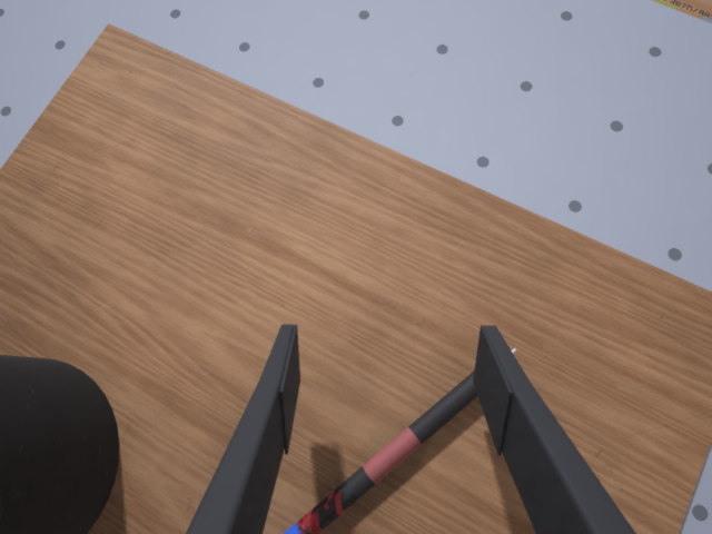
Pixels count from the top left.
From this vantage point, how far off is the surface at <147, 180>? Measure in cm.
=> 20.3 centimeters
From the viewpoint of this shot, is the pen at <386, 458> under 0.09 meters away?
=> no
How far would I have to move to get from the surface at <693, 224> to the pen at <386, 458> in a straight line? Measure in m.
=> 0.149 meters
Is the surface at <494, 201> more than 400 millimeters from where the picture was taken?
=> no
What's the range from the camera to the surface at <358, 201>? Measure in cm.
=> 19.4 centimeters
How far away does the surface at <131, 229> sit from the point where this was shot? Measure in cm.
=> 19.8 centimeters
